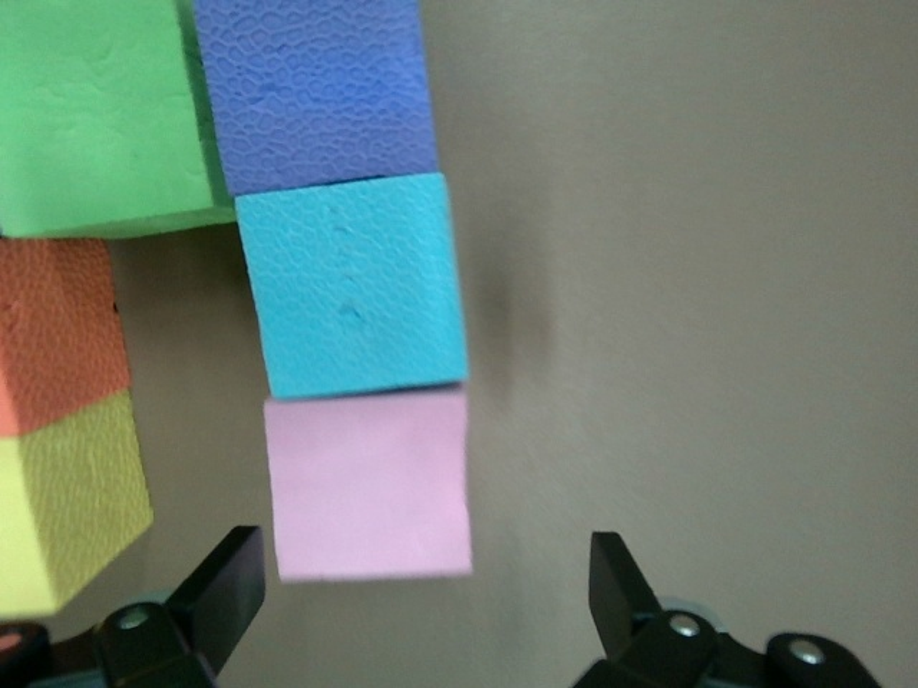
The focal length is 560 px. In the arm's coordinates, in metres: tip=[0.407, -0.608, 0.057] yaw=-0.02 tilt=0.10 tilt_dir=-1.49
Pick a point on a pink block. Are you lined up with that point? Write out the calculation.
Pink block: at (367, 486)
Where the gripper would land: (428, 560)
Offset right in the picture ≈ -0.016 m
Offset up in the picture ≈ 0.024 m
Picture right, in the arm's axes = (cos(yaw), sin(yaw)) = (cos(-0.02), sin(-0.02)) = (1.000, -0.020)
Picture up, in the arm's axes = (-sin(yaw), cos(yaw)) = (0.020, 1.000)
Move = offset right × picture right + offset up × picture up = -0.016 × (1.000, -0.020) + 0.024 × (0.020, 1.000) = (-0.016, 0.024) m
Target = tip + move = (0.407, -0.608) + (-0.016, 0.024) = (0.391, -0.584) m
Distance to move = √((-0.016)² + 0.024²) = 0.029 m
Lined up (within 0.02 m)? 0.029 ≥ 0.02, so no
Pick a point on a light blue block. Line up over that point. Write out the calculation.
Light blue block: at (356, 283)
Where the gripper would land: (428, 560)
Offset right in the picture ≈ -0.018 m
Offset up in the picture ≈ 0.082 m
Picture right, in the arm's axes = (cos(yaw), sin(yaw)) = (cos(-0.02), sin(-0.02)) = (1.000, -0.020)
Picture up, in the arm's axes = (-sin(yaw), cos(yaw)) = (0.020, 1.000)
Move = offset right × picture right + offset up × picture up = -0.018 × (1.000, -0.020) + 0.082 × (0.020, 1.000) = (-0.016, 0.082) m
Target = tip + move = (0.407, -0.608) + (-0.016, 0.082) = (0.391, -0.526) m
Distance to move = √((-0.016)² + 0.082²) = 0.084 m
Lined up before the move (within 0.02 m)? 0.084 ≥ 0.02, so no
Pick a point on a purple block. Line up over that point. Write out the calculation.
Purple block: at (313, 89)
Where the gripper would land: (428, 560)
Offset right in the picture ≈ -0.027 m
Offset up in the picture ≈ 0.133 m
Picture right, in the arm's axes = (cos(yaw), sin(yaw)) = (cos(-0.02), sin(-0.02)) = (1.000, -0.020)
Picture up, in the arm's axes = (-sin(yaw), cos(yaw)) = (0.020, 1.000)
Move = offset right × picture right + offset up × picture up = -0.027 × (1.000, -0.020) + 0.133 × (0.020, 1.000) = (-0.024, 0.134) m
Target = tip + move = (0.407, -0.608) + (-0.024, 0.134) = (0.383, -0.474) m
Distance to move = √((-0.024)² + 0.134²) = 0.136 m
Lined up before the move (within 0.02 m)? 0.136 ≥ 0.02, so no
